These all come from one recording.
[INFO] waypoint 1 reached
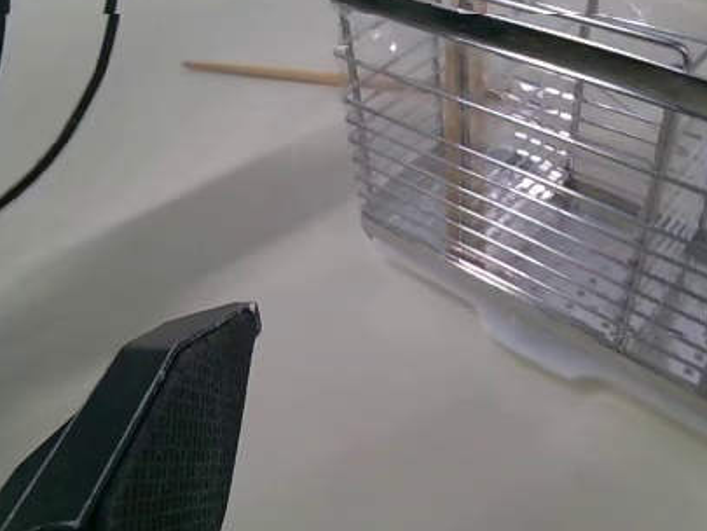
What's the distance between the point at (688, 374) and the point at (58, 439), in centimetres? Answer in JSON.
{"estimate_cm": 24.5}
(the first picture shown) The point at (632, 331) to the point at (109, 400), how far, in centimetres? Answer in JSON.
{"estimate_cm": 23.2}
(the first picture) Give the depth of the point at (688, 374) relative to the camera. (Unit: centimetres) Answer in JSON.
{"estimate_cm": 25.4}
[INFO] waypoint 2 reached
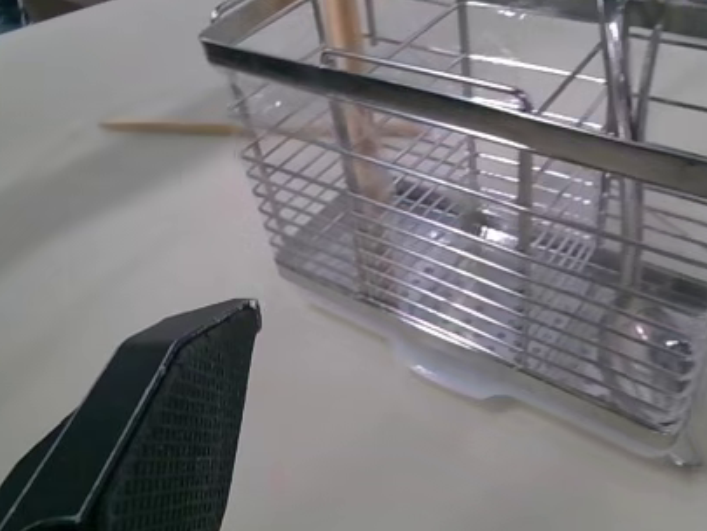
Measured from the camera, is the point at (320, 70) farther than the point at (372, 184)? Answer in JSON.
{"estimate": false}
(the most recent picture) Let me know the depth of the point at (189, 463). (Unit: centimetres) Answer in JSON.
{"estimate_cm": 7.5}
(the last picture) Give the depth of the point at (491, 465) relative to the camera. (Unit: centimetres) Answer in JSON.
{"estimate_cm": 25.9}
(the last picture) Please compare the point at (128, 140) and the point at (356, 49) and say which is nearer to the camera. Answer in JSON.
{"estimate": "point at (356, 49)"}
